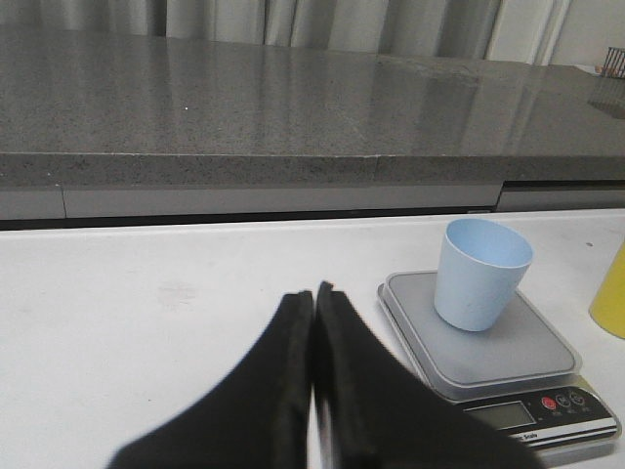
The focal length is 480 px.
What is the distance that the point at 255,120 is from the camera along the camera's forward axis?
678 mm

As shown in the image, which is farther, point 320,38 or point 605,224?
point 320,38

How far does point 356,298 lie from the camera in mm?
517

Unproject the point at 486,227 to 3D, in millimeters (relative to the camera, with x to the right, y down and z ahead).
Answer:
(162, 13, 448)

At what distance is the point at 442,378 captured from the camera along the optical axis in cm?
39.0

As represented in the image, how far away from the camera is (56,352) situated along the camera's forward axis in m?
0.409

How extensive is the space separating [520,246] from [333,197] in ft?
0.908

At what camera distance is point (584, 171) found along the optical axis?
28.41 inches

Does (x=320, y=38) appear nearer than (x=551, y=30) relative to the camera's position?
Yes

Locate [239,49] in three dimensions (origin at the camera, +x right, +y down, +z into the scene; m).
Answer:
(-0.162, -0.359, 1.055)

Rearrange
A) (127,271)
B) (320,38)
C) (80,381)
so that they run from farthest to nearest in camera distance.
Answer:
(320,38) → (127,271) → (80,381)

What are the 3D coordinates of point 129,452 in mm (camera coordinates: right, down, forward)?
(-22, 28, 57)

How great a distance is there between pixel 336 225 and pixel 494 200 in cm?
26.2

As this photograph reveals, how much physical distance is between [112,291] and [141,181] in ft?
0.442

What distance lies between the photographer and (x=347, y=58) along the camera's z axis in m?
1.121

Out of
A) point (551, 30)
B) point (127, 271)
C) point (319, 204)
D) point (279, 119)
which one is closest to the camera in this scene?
point (127, 271)

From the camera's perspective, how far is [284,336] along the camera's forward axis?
96 millimetres

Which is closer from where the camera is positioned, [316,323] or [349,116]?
[316,323]

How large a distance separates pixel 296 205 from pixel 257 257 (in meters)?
0.110

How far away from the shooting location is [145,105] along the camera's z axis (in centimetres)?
67.6

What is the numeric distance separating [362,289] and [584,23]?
1181 mm

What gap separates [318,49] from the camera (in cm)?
120.1

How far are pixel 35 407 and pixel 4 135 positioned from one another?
0.320 meters
